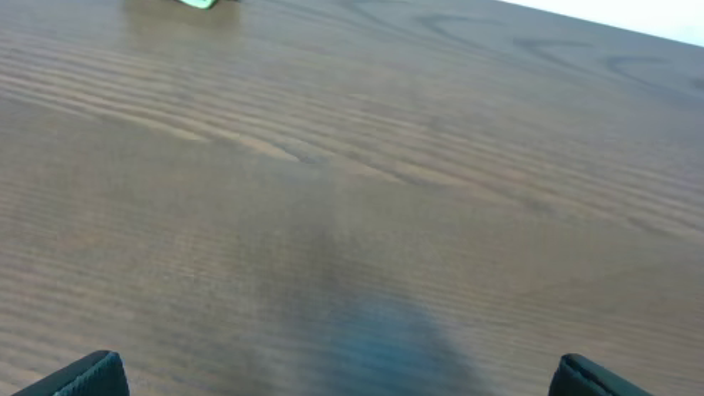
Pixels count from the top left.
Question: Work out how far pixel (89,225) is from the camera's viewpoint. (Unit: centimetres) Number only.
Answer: 24.9

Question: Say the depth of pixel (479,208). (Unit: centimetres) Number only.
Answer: 31.8

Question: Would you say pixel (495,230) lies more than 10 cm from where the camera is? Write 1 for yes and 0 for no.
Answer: 1

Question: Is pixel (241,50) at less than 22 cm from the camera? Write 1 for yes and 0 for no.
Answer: 0

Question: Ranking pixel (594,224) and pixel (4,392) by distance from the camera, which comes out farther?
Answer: pixel (594,224)

